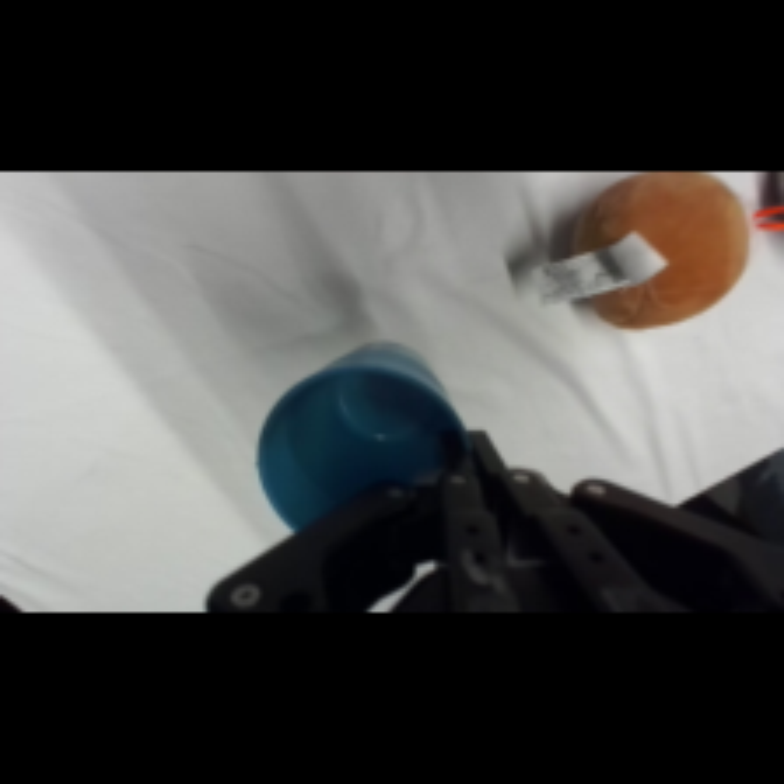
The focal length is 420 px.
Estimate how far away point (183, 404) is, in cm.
31.1
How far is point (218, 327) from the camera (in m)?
0.294
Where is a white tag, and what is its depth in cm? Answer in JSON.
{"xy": [628, 264], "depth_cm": 22.8}
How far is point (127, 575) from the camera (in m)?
0.360
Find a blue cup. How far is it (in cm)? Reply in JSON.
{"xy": [376, 414], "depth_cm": 21.2}
